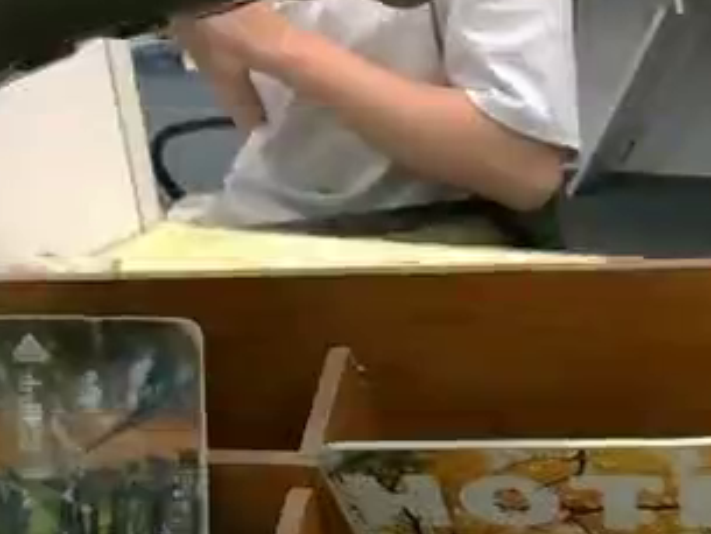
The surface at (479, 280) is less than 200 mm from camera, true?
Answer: Yes
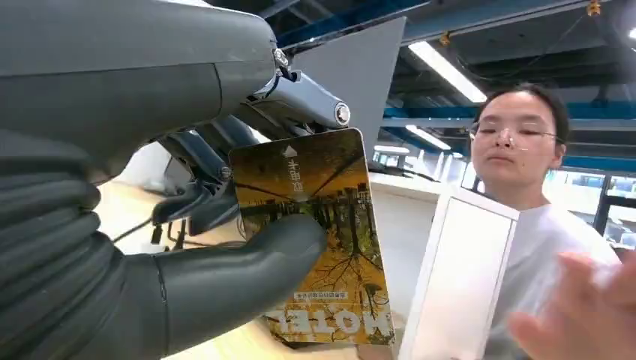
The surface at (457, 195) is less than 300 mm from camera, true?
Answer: No
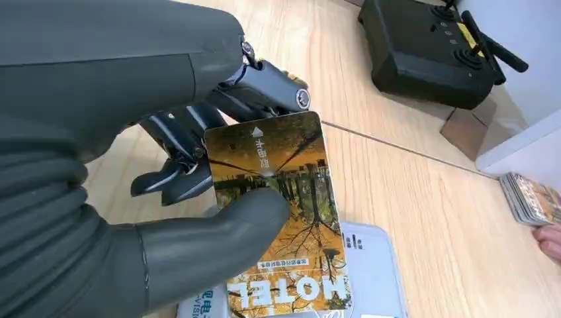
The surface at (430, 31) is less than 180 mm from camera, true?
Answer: No
